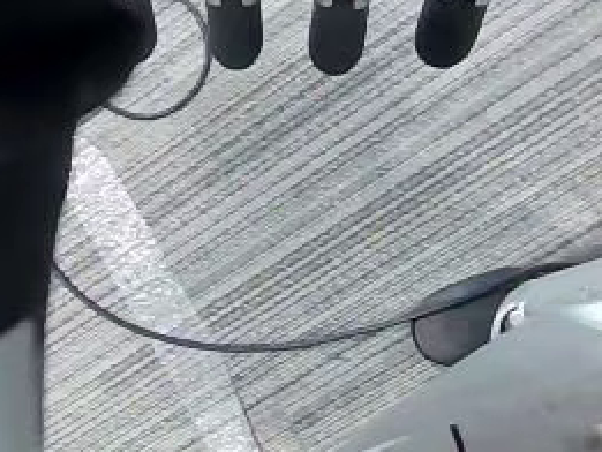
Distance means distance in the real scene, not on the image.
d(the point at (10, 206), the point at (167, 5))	0.699 metres.
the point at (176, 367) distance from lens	0.706 metres.
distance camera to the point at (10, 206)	0.066 metres.
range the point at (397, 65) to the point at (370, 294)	0.212 metres.
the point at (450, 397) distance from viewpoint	0.240 metres.
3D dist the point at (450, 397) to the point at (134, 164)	0.542 metres.
